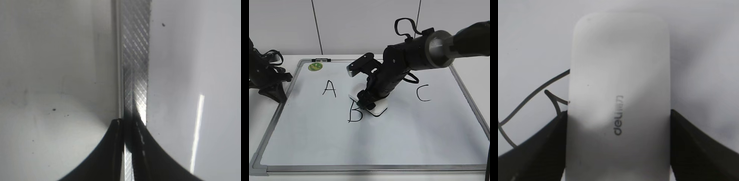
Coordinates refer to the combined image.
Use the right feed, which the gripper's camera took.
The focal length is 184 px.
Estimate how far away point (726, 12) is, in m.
0.17
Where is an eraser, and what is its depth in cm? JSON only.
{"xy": [618, 94], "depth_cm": 10.4}
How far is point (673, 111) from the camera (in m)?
0.11
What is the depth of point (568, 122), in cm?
10.7
